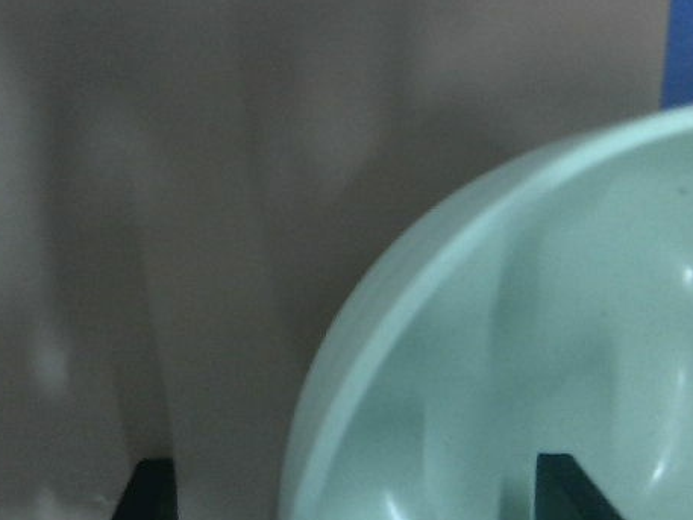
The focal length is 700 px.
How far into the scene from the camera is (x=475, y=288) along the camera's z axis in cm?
14.7

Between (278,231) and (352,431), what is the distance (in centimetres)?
4.3

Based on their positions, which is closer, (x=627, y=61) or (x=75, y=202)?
(x=75, y=202)

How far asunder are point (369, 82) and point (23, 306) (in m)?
0.079

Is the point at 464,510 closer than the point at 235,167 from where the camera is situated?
No

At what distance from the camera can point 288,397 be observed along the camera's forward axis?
5.85 inches

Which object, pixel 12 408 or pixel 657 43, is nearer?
pixel 12 408

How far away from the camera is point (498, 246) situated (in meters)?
0.146

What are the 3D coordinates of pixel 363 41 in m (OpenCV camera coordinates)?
(0.003, -0.043, 0.137)

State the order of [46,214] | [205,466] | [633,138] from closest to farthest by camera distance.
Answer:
[633,138] → [46,214] → [205,466]

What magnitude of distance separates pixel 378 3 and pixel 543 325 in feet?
0.251

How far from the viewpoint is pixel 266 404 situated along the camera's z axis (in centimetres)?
14.7

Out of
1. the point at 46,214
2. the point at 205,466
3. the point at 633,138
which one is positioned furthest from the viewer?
the point at 205,466

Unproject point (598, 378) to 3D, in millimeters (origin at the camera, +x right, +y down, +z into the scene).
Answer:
(56, 26, 163)

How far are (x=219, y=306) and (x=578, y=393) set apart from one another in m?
0.083

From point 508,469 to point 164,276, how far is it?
88mm

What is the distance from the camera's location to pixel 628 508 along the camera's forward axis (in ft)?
0.545

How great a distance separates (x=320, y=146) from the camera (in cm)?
13.9

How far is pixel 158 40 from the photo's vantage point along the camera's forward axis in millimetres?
125

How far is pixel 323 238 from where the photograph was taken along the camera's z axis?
0.471ft

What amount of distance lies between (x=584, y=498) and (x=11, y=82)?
0.127 metres

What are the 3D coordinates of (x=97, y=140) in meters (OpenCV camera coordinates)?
(-0.046, -0.022, 0.126)

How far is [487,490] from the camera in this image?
0.161m
